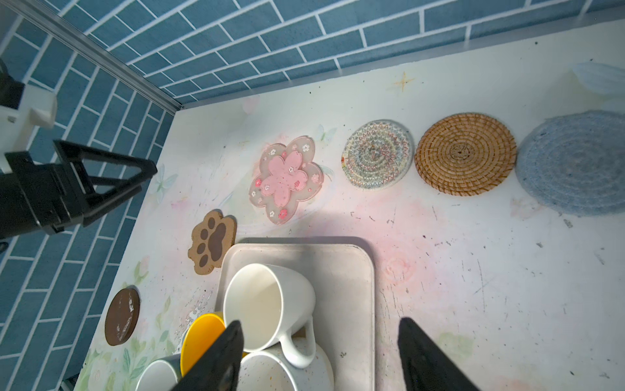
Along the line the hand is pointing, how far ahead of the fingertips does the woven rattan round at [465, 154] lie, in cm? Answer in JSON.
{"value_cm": 21.4}
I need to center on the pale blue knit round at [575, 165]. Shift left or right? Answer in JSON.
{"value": "right"}
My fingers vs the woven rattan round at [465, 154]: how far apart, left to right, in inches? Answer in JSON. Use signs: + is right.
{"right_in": 7.5}
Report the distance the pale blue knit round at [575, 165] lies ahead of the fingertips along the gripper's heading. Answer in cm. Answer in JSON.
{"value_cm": 15.9}
